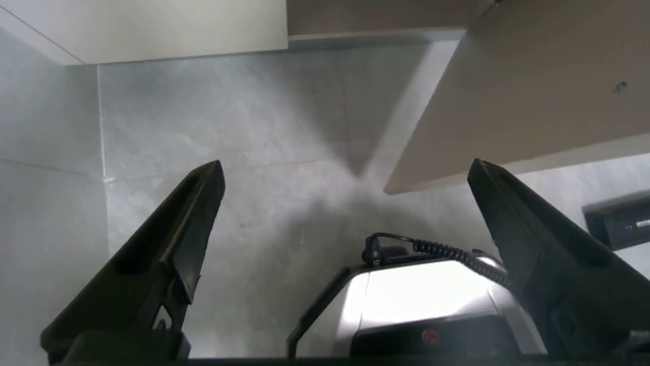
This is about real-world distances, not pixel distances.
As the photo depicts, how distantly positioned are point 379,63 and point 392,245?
16.60 inches

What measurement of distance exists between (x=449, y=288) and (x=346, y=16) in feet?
1.794

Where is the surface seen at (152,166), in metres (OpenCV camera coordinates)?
(-0.362, -0.042, 0.700)

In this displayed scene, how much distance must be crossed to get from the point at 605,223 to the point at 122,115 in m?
1.129

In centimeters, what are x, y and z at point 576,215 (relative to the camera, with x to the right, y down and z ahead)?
(62.8, 7.2, 81.8)

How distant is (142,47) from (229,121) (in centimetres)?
21.9

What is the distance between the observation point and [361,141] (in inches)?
29.46

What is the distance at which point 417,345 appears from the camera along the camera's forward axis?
509 mm

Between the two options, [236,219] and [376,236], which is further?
[236,219]

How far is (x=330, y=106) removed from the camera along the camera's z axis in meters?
0.739

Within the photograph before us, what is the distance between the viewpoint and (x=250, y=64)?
28.12 inches

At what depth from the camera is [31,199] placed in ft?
1.643

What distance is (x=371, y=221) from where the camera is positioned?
74.4cm

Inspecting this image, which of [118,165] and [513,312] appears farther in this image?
[118,165]

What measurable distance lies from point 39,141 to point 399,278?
1.999ft

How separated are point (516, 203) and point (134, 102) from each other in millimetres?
768

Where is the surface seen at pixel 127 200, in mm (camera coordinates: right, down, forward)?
(-411, 31, 691)

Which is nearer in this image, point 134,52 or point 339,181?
point 134,52

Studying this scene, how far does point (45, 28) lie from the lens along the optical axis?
18.28 inches

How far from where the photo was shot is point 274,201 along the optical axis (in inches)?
28.60

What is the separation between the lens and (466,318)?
1.739 ft
